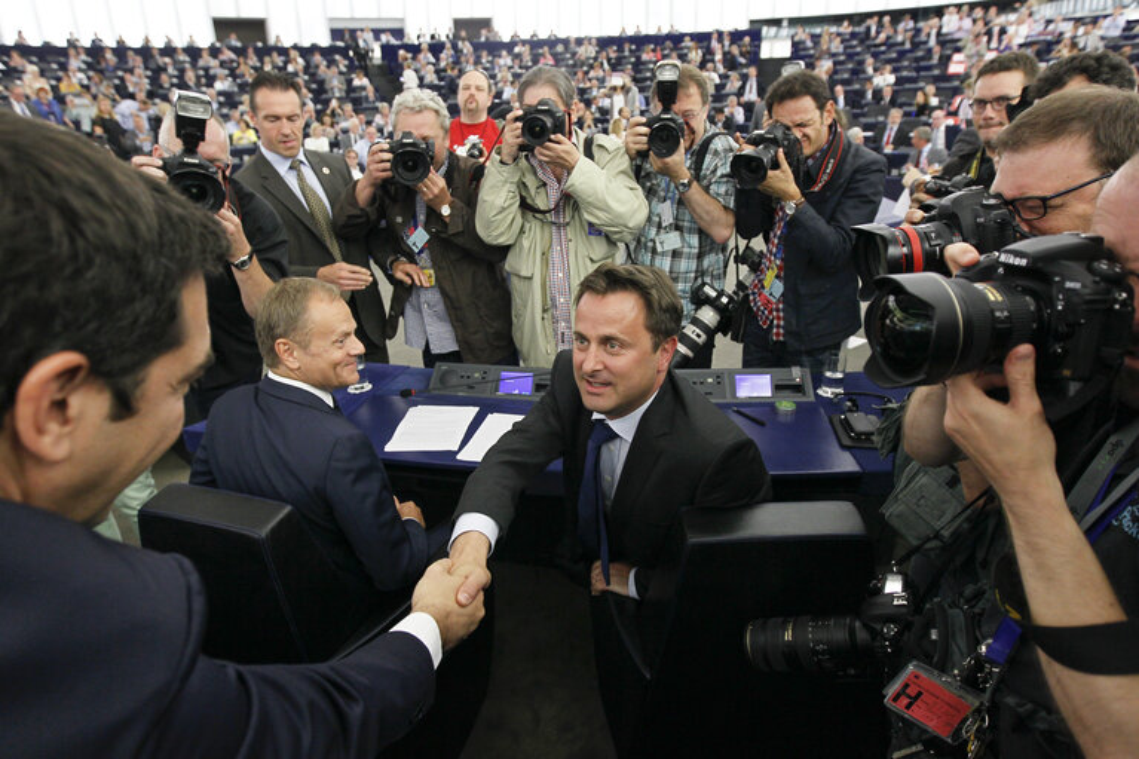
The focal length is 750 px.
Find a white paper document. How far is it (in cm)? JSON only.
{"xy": [431, 428], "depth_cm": 202.5}
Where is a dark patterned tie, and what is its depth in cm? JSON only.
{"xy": [594, 496], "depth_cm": 164.3}
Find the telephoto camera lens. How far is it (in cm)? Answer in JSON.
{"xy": [810, 645], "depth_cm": 119.6}
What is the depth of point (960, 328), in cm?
95.9
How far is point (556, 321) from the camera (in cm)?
246.2
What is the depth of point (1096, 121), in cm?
133.1
